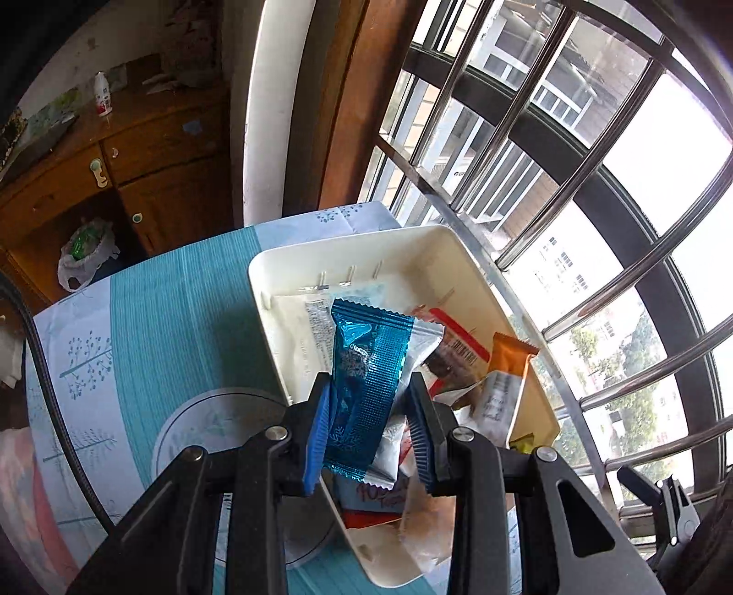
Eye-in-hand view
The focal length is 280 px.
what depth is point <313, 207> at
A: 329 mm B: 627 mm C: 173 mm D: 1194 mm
B
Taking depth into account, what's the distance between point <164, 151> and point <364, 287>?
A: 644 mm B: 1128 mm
A
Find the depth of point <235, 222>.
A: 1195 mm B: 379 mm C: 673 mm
C
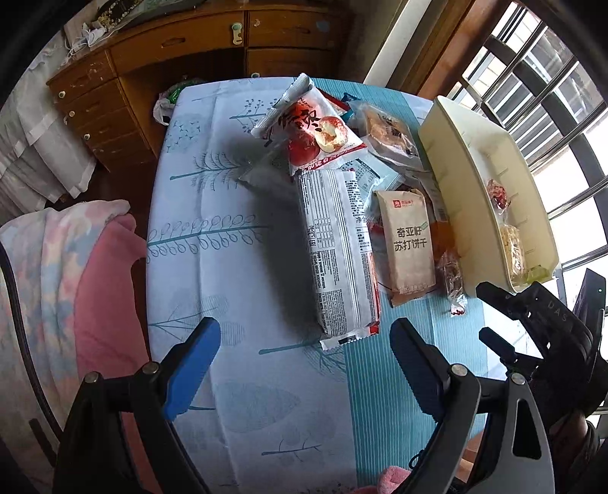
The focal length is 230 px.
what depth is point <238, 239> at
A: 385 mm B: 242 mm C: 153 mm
B
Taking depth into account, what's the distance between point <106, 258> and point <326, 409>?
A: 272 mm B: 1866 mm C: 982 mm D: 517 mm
D
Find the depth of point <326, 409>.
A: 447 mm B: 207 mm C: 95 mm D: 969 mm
B
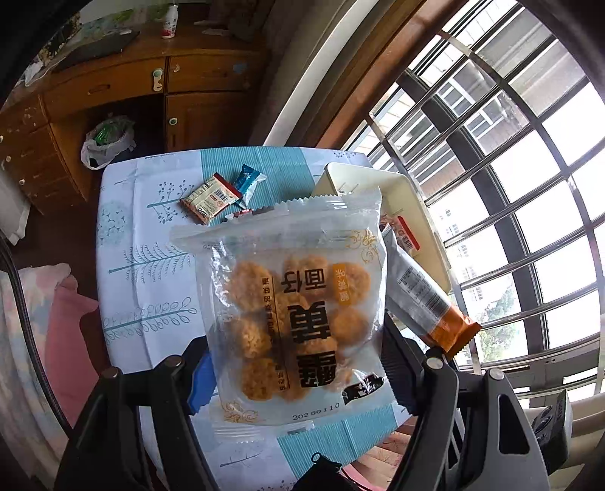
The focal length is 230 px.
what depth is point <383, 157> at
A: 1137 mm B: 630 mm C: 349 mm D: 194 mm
B
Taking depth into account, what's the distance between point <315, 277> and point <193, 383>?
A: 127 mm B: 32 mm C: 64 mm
C
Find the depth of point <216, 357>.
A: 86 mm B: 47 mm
A
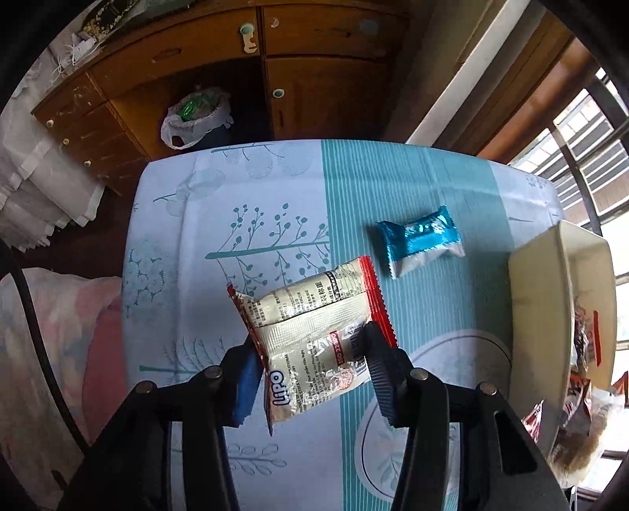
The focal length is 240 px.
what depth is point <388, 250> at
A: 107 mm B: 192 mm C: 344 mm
B
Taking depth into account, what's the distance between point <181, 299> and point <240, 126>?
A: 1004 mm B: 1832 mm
A
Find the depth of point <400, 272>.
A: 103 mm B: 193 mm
B
